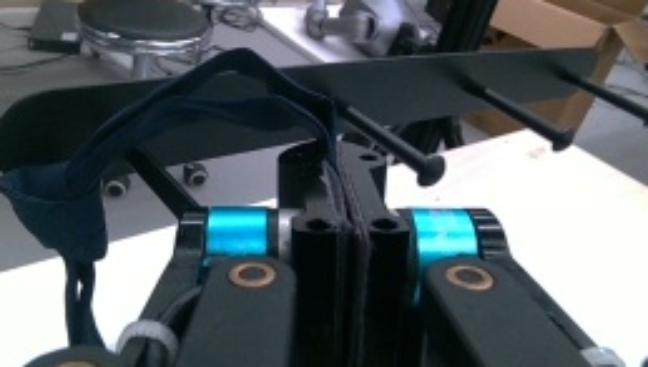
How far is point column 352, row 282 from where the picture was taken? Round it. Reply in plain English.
The depth is 9 centimetres.
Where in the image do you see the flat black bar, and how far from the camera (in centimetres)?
column 445, row 84, 19 centimetres
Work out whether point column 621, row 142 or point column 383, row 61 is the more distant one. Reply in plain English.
Point column 621, row 142, I'd say.
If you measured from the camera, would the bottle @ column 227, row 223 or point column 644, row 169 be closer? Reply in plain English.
I can't tell, because I don't see any bottle.
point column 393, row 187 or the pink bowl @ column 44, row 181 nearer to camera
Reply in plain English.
I don't see any pink bowl in this image.
